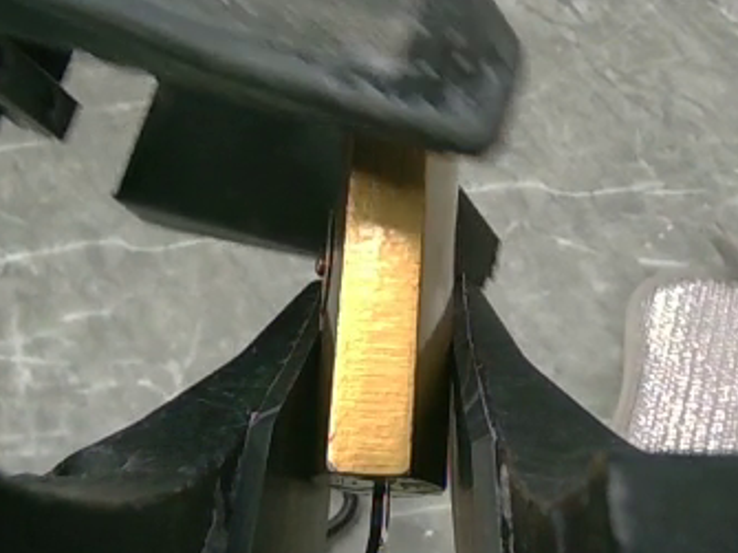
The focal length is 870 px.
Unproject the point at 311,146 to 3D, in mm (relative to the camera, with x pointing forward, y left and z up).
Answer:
(174, 11, 26)

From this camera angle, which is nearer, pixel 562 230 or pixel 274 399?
pixel 274 399

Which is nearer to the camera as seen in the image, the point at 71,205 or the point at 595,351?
the point at 595,351

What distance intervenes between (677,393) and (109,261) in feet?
1.021

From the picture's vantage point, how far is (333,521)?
0.407 meters

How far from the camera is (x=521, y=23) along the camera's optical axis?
0.531 meters

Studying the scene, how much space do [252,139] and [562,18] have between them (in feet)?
1.319

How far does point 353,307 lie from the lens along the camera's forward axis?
109mm

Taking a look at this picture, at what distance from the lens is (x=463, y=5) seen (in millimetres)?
86

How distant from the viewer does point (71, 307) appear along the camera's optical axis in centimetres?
48.8

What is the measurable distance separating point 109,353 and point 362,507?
160 millimetres

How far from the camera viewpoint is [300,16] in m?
0.083

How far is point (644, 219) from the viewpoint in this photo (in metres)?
0.458

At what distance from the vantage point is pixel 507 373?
0.101 m

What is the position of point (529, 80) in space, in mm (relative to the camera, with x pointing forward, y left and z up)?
(510, -97, 118)

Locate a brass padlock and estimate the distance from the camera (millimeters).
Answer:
(382, 298), 108 millimeters

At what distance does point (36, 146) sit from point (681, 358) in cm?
39.7

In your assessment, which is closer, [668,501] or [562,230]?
[668,501]
